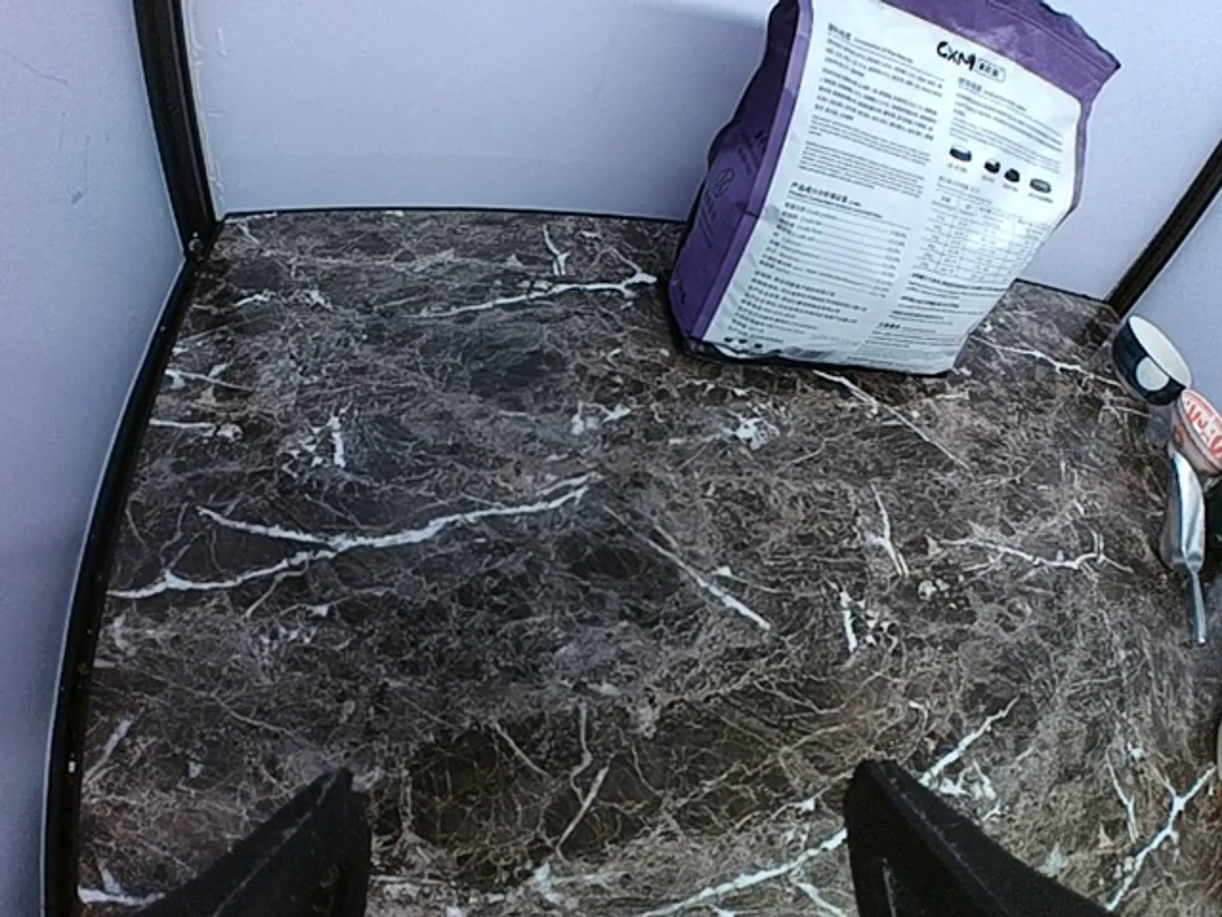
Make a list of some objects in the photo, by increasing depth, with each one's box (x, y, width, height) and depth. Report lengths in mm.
1. purple and white bag: [670, 0, 449, 374], 338 mm
2. dark blue cup: [1111, 315, 80, 92], 552 mm

